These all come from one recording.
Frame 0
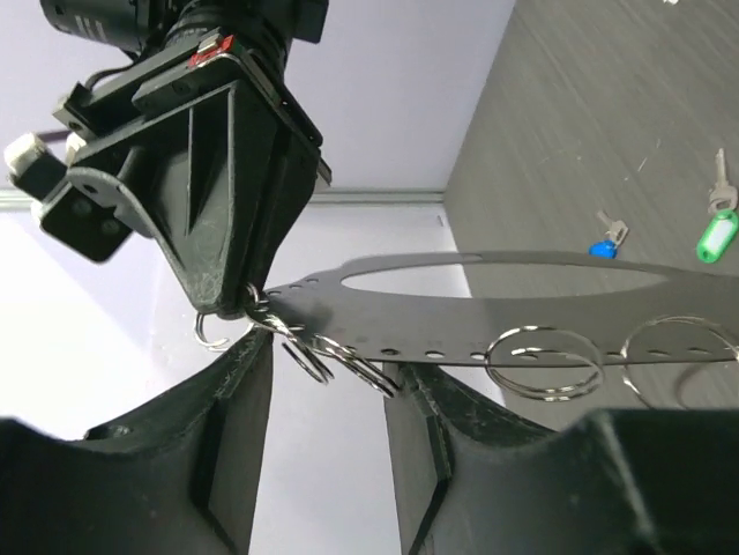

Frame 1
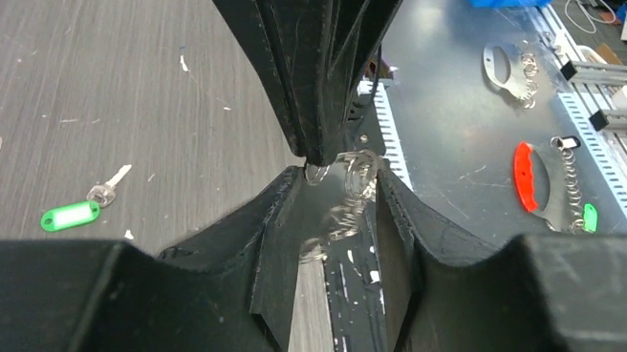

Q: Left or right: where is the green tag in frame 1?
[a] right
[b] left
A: b
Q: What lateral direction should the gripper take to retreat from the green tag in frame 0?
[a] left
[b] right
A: a
